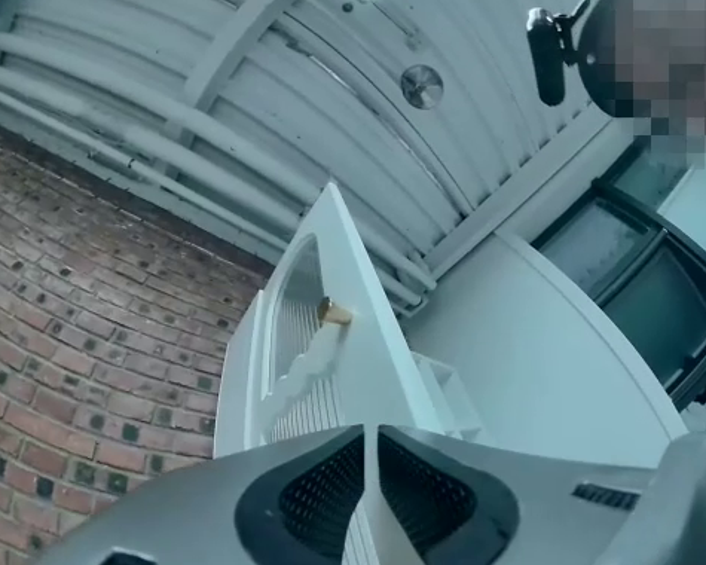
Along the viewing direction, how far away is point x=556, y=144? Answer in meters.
1.23 m
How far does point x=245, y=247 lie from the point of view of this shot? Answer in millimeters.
1125 mm
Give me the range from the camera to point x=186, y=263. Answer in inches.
31 in
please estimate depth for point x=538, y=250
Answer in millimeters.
1491 mm
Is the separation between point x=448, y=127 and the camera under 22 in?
no
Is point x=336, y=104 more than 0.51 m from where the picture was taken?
yes
